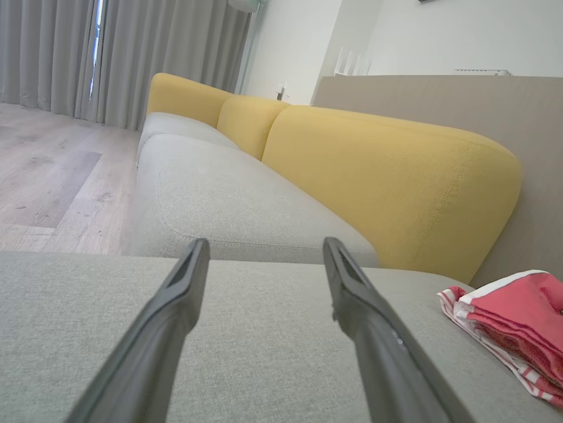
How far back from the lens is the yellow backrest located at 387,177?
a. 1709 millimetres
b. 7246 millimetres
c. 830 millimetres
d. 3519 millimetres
c
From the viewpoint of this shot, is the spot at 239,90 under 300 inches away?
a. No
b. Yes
b
